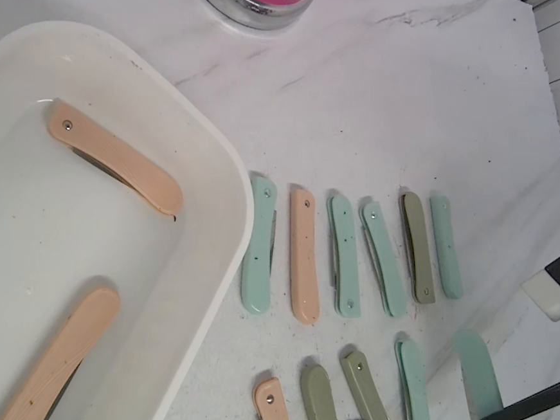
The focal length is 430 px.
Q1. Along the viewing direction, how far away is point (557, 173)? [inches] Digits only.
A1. 27.6

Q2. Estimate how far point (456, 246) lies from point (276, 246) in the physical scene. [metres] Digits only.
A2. 0.229

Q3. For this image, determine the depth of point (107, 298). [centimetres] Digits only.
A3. 24.9

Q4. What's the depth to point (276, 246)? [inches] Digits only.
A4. 13.9

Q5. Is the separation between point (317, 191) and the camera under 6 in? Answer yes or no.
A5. no

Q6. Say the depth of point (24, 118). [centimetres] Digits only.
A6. 24.0

